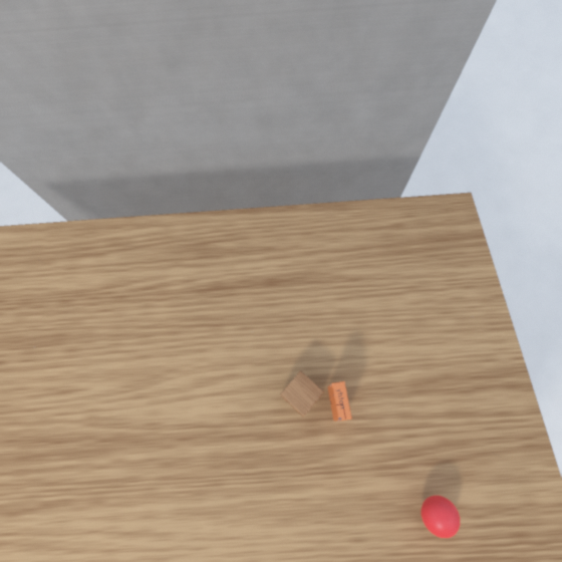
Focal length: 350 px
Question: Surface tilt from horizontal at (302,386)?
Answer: 0 degrees

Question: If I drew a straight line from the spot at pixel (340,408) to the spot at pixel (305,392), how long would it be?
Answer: 5 cm

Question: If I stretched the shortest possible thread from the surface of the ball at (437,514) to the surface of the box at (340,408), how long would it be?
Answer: 12 cm

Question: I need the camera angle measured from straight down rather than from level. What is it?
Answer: 22 degrees

